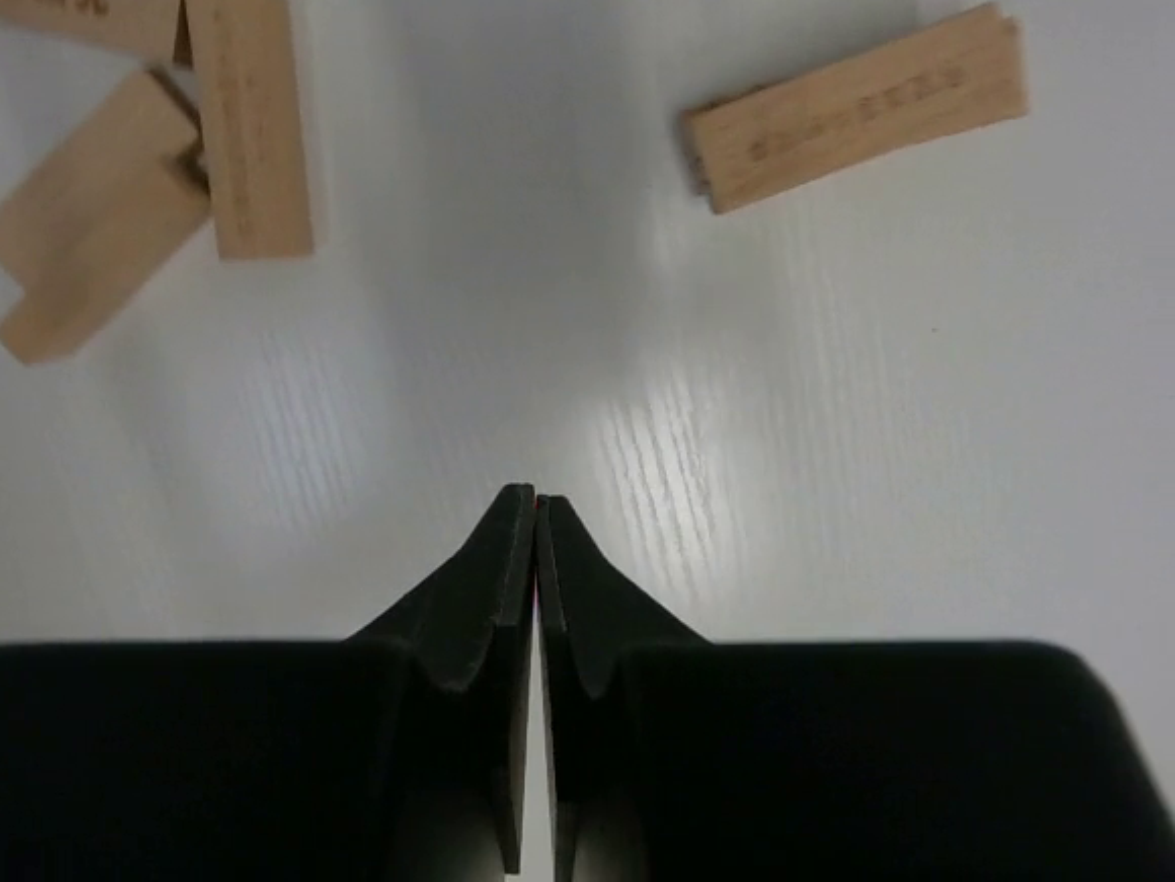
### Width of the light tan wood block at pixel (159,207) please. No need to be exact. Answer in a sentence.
The breadth of the light tan wood block at pixel (159,207) is about 0.02 m.

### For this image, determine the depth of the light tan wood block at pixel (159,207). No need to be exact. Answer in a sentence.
The photo places the light tan wood block at pixel (159,207) at a depth of 0.22 m.

